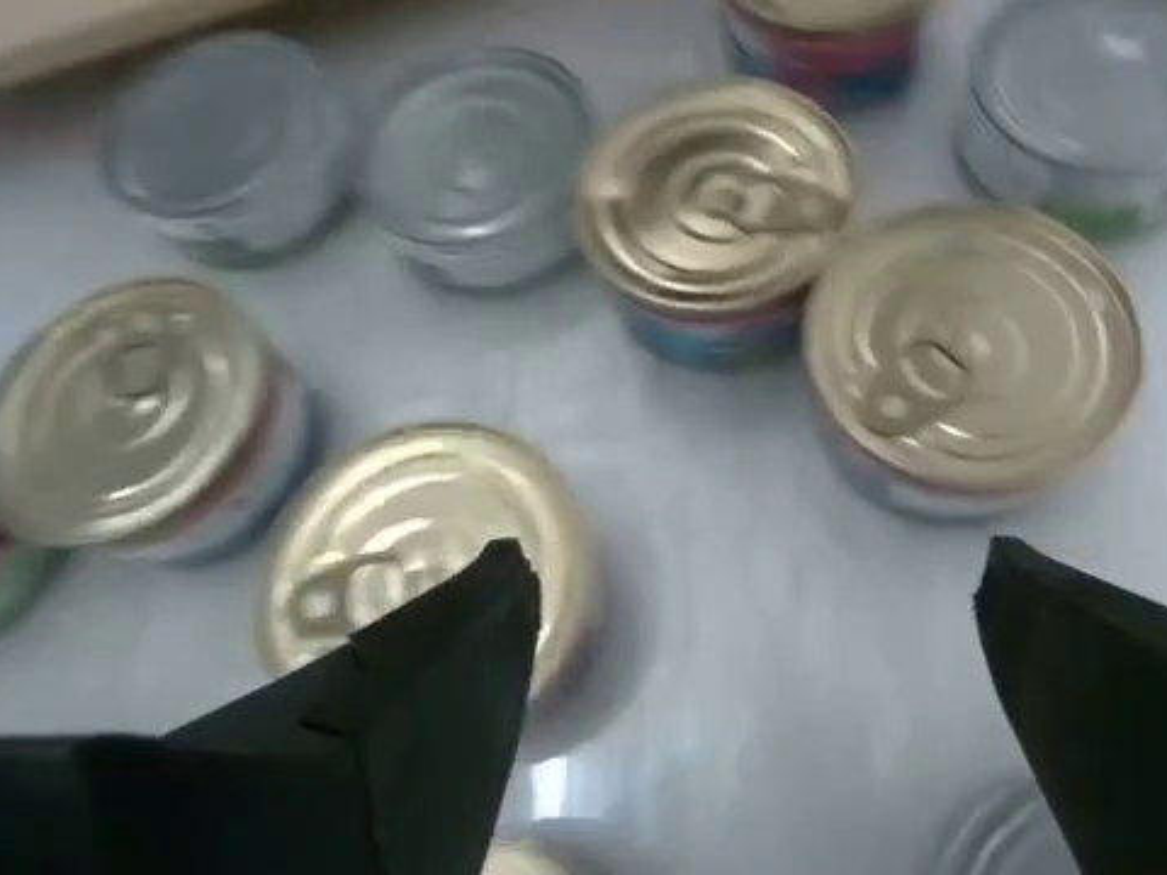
Camera distance of the tuna can located at x=716, y=190? Use centimetres. Number only.

23.9

What's the length of the vector from the blue-and-red labelled tin located at x=835, y=47 to the salmon tin located at x=154, y=424? Use centimetres. Number only.

24.8

Tell me if the tuna can located at x=716, y=190 is wider than 4cm.

Yes.

Find the distance between the tuna can located at x=716, y=190 and the gold-lidded tin located at x=441, y=487. Use centimetres. Number only.

11.9

Distance from camera: which is greater, the blue-and-red labelled tin located at x=835, y=47 or the gold-lidded tin located at x=441, y=487?

blue-and-red labelled tin

